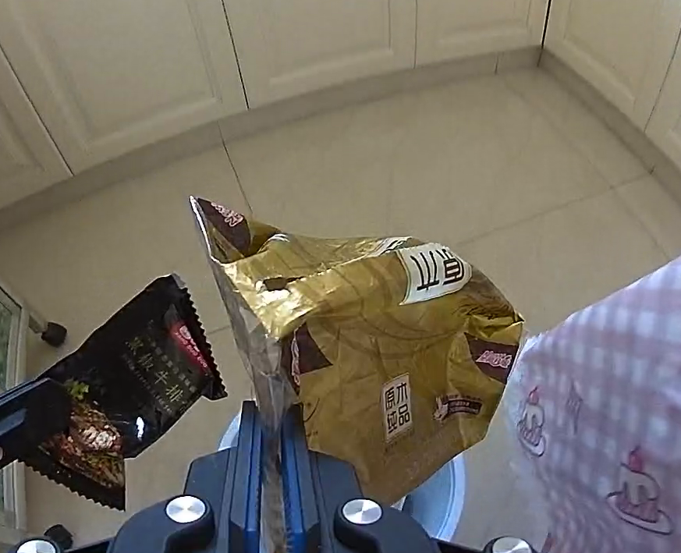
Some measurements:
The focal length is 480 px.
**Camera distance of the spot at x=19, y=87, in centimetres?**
74.8

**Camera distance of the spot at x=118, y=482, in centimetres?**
15.8

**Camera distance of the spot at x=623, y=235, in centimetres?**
92.0

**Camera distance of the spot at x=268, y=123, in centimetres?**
110.7

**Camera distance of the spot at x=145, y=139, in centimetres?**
99.4

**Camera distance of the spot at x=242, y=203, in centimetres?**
99.8

